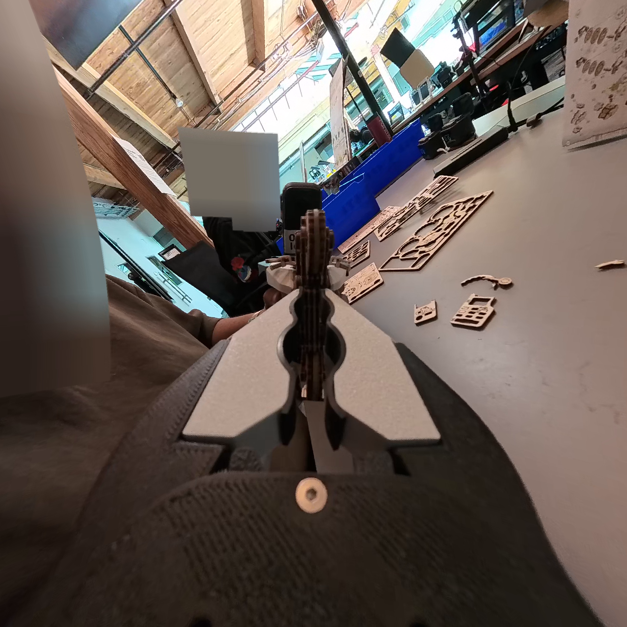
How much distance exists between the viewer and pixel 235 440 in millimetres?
63

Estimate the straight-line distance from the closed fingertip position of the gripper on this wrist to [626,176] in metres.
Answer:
0.30

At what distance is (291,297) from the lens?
4.75 inches

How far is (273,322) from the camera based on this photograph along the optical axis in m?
0.10

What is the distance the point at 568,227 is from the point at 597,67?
193 millimetres

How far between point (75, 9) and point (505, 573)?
2865mm

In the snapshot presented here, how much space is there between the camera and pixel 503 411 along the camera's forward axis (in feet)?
0.50

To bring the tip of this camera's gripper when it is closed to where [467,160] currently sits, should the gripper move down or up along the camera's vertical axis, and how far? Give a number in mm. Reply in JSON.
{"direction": "up", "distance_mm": 286}

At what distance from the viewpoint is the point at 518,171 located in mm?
361

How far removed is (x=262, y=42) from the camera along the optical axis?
4.51m

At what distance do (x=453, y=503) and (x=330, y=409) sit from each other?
0.113 ft

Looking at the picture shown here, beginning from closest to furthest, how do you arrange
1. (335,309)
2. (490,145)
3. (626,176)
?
(335,309), (626,176), (490,145)

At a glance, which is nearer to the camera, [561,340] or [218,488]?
[218,488]

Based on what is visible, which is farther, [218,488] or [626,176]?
[626,176]

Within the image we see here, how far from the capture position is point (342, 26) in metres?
4.80

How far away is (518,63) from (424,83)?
42.05 inches

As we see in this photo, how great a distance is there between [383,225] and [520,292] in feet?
1.35

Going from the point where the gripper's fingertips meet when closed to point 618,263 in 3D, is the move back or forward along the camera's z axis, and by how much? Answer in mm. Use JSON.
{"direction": "forward", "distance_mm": 19}

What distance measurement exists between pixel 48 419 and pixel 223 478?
21.2cm

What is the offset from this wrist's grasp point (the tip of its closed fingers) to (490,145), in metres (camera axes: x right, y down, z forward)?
(0.332, -0.302, 0.342)

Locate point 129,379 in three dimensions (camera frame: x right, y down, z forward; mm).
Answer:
(-165, 60, 237)

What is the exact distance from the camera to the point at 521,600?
39 millimetres

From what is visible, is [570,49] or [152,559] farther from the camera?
[570,49]

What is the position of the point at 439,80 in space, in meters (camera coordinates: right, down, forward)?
(1.011, -1.879, 2.118)

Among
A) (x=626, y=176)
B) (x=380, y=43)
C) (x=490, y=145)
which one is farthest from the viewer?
(x=380, y=43)

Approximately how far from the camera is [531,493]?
0.396 feet

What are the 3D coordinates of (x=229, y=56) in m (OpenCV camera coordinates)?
(-1.470, -4.485, 4.582)
